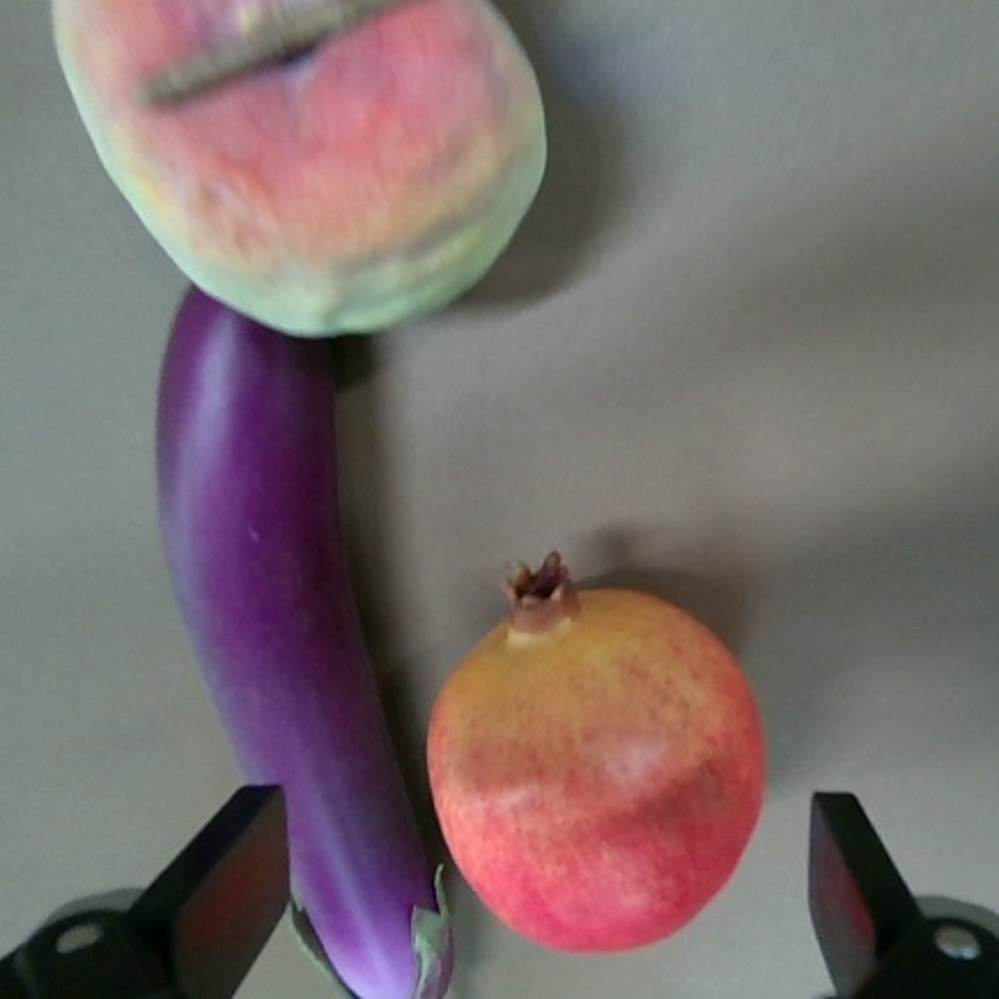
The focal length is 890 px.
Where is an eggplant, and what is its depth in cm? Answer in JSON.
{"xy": [249, 439], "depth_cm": 19.2}
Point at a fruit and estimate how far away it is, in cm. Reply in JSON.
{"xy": [595, 736], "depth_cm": 17.1}
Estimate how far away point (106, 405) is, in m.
0.234
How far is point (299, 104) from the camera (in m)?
0.133
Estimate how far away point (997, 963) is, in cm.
10.1
